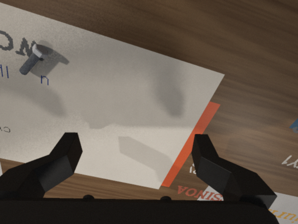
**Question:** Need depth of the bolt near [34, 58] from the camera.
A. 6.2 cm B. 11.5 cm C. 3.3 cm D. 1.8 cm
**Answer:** B

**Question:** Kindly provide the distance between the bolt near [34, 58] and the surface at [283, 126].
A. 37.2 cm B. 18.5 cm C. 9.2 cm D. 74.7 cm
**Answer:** B

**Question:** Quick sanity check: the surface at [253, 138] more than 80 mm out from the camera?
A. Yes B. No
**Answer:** A

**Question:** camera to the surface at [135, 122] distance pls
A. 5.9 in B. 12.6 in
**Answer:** A

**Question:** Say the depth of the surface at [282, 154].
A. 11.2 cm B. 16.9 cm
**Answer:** B

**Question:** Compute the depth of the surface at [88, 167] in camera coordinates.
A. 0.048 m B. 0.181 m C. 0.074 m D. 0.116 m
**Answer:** B

